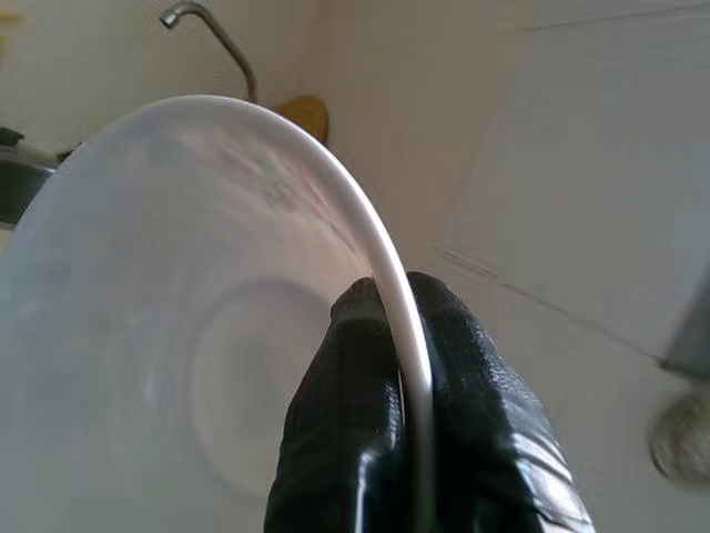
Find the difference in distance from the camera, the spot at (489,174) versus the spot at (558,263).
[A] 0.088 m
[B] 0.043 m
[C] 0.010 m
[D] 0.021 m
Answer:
[A] 0.088 m
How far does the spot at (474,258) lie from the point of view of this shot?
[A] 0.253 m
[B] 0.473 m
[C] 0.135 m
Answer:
[B] 0.473 m
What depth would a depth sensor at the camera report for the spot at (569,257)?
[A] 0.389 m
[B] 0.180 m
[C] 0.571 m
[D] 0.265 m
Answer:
[A] 0.389 m
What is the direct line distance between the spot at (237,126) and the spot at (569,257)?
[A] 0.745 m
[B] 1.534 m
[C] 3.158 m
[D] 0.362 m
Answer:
[D] 0.362 m
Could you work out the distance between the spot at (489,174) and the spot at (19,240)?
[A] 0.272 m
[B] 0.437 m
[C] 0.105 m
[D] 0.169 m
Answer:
[B] 0.437 m
